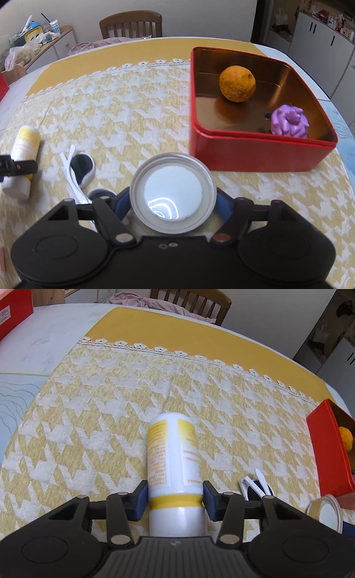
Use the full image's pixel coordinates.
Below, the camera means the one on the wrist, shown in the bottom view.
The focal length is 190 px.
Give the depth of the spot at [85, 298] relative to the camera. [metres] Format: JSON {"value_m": 0.495}
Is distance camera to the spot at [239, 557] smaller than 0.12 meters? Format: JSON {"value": true}
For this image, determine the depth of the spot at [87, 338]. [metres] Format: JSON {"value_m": 0.274}
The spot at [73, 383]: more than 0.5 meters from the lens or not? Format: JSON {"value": false}
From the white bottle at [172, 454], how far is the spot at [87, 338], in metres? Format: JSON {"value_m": 0.277}
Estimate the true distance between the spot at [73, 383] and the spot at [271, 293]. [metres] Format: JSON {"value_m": 1.194}
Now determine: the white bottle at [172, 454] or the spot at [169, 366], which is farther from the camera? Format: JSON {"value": "spot at [169, 366]"}
